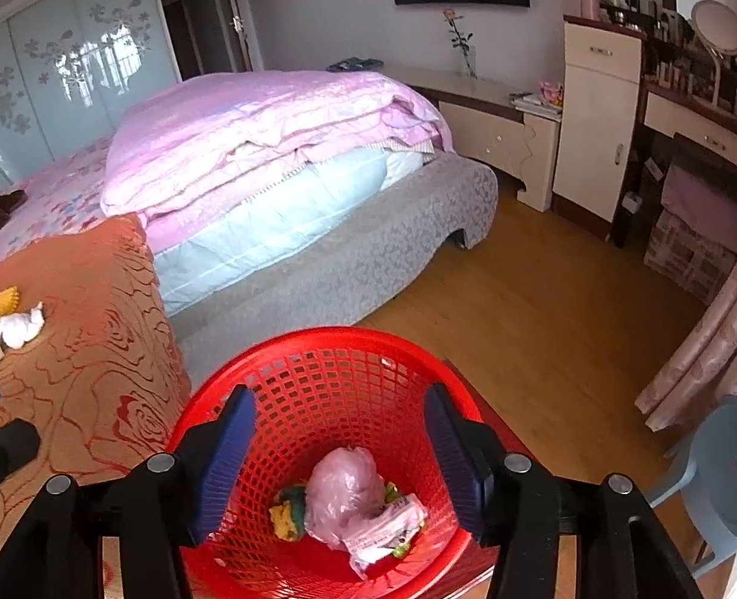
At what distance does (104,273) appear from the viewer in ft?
0.952

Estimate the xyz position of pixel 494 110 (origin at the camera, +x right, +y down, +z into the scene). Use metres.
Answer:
(0.515, -0.748, 1.277)

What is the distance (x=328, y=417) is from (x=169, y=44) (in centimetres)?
376.2

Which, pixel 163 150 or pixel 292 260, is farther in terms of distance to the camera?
pixel 292 260

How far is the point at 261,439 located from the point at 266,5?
3992 mm

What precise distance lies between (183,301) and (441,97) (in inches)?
54.48

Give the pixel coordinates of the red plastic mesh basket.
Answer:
(344,351)

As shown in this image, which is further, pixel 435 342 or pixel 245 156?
pixel 435 342

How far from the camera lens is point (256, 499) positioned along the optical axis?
11.45 inches

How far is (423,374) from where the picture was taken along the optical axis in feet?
0.811

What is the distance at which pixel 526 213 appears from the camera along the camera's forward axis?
1.333 m

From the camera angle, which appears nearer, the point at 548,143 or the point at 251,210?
the point at 251,210

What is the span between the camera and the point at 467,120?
140.8 cm

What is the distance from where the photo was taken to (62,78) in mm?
2000

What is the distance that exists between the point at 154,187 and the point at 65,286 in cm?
41.9

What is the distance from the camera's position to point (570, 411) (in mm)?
739

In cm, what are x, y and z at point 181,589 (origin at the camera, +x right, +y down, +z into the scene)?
(-2.9, 4.6, 3.9)

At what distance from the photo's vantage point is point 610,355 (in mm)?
827
